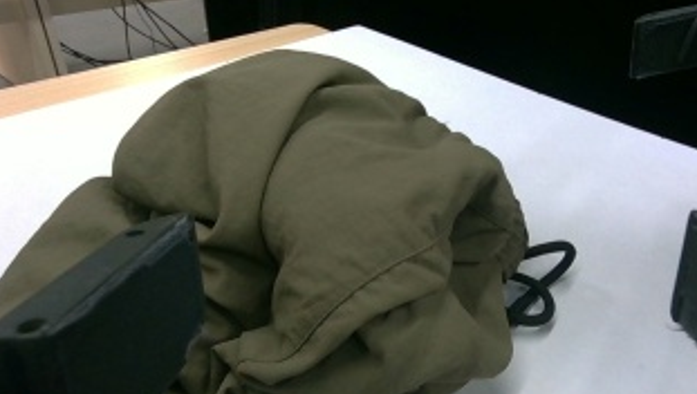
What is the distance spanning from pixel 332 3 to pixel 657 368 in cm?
128.3

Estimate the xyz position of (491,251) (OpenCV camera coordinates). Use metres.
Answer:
(0.064, 0.024, 0.210)

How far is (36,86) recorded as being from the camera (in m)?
0.473

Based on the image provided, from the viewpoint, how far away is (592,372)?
228 millimetres

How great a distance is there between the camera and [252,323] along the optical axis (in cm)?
20.2

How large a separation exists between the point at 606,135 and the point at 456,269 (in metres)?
0.309

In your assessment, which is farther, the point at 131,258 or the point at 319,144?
the point at 319,144

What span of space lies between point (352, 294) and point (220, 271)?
67 mm

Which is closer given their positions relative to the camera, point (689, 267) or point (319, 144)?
point (689, 267)

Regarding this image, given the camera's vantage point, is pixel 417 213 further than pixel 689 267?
Yes

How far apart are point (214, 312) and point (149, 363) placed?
12.8 centimetres

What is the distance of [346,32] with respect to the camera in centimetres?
60.0

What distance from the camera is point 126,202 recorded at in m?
0.224

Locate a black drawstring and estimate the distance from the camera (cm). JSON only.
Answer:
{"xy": [538, 287], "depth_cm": 25.8}

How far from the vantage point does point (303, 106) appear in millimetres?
210

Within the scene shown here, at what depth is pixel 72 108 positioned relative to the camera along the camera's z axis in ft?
1.332

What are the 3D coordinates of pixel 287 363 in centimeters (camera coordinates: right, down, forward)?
(-1.8, 5.2, 15.5)

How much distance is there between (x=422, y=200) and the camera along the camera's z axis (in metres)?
0.168
